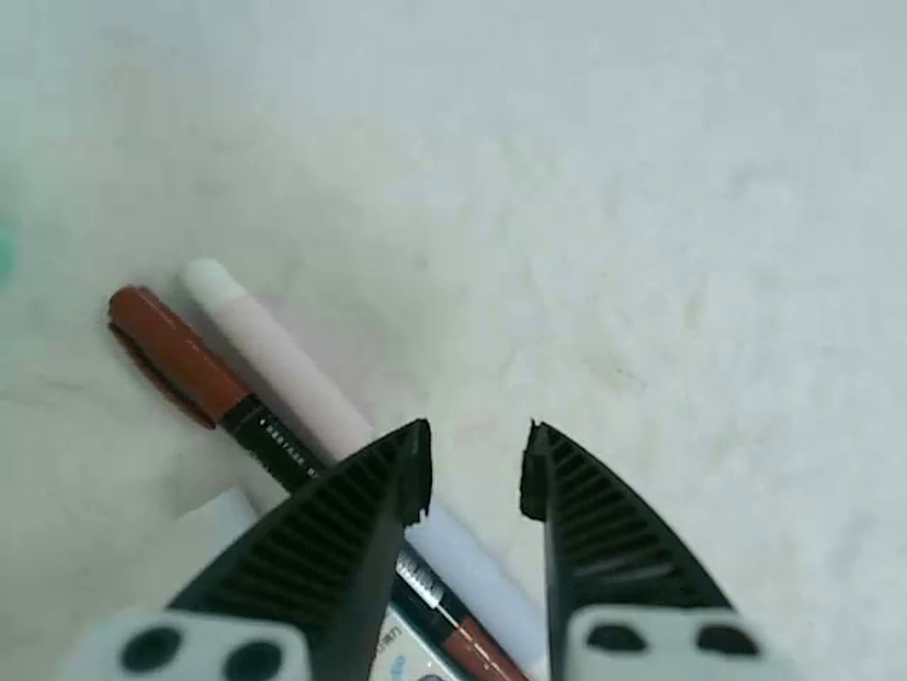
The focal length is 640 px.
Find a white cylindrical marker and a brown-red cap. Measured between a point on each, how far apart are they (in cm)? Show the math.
White cylindrical marker: at (252, 332), depth ≈ 16.8 cm
Brown-red cap: at (167, 351), depth ≈ 16.0 cm
Offset across the image ≈ 1.9 cm
Depth offset = 16.8 − 16.0 = 0.8 cm
Total distance = √(offset across the image² + depth offset²) = √(1.9² + 0.8²) = 2.1 cm
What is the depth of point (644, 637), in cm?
8.0
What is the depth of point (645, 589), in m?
0.090
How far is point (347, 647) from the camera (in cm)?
8.5
